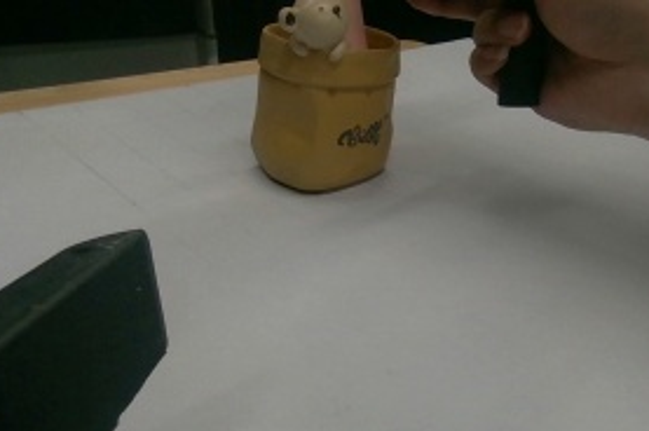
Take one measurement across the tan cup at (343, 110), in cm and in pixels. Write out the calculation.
Actual size: about 7.5 cm
Endpoints: (259, 103), (392, 115)
Size in the image = sqrt((392 - 259)^2 + (115 - 103)^2) = 134 px
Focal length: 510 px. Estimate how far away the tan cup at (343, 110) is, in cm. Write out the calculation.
Distance from the camera = focal length * actual size / size in the image = 510 * 7.5 / 134 = 28.5 cm
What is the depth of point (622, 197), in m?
0.343
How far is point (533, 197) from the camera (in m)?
0.326
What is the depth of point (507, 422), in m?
0.179
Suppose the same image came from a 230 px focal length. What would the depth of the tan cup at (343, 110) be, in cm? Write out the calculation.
Distance from the camera = focal length * actual size / size in the image = 230 * 7.5 / 134 = 12.9 cm
